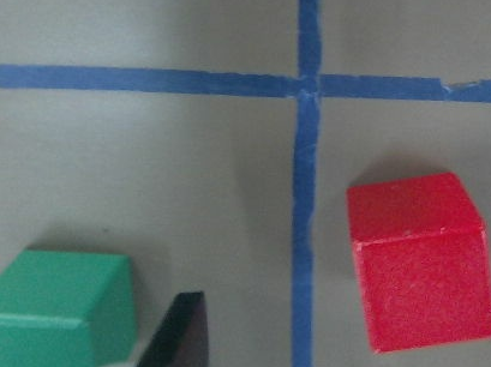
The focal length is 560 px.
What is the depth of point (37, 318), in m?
0.21
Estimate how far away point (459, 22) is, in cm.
23.1
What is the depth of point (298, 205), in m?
0.25
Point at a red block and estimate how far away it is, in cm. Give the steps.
Location: (417, 229)
Endpoints: (411, 179), (433, 344)
Span in the image = √((433 - 411)² + (344 - 179)²) = 166 px
True span ≈ 6.7 cm
Depth = focal length × true span / span in the image = 560 × 6.7 / 166 = 22.6 cm
